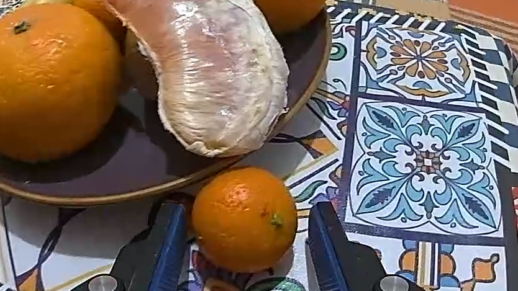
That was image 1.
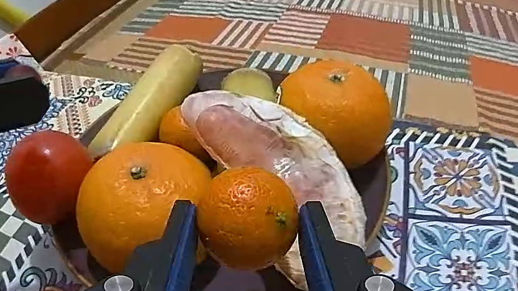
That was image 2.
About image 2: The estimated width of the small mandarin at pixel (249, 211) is 0.031m.
